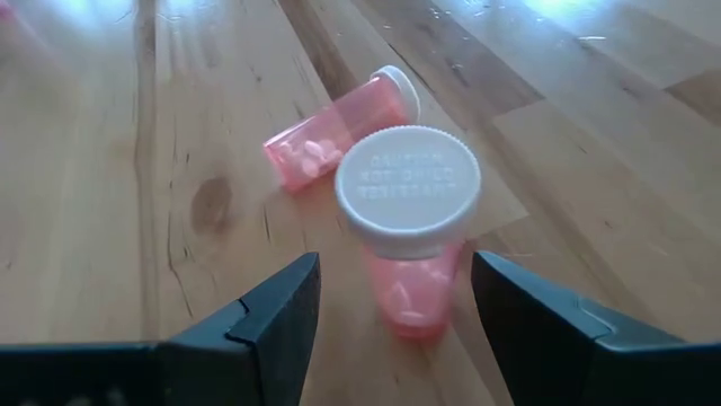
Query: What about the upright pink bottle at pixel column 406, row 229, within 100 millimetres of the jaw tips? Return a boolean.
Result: true
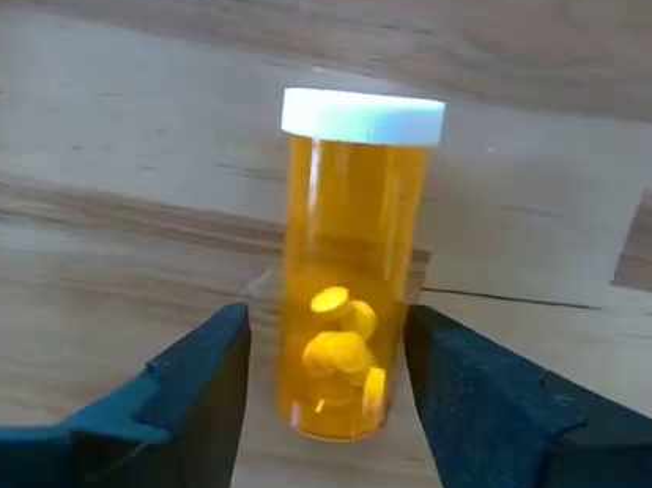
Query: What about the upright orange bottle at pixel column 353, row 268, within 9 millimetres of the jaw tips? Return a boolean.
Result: false
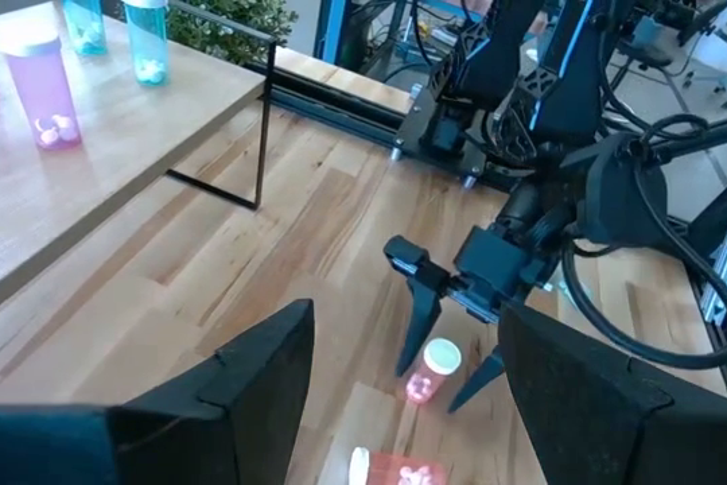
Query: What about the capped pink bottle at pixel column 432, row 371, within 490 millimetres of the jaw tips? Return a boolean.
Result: true
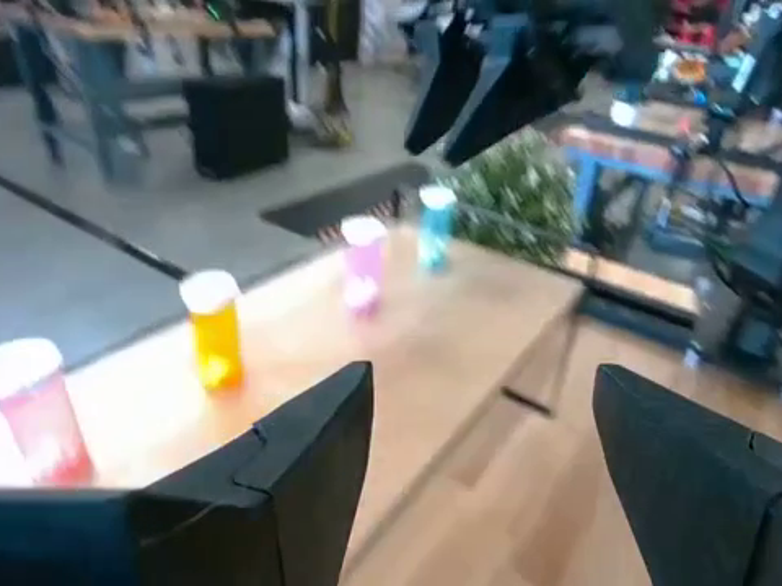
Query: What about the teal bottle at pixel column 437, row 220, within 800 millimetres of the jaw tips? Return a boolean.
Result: true
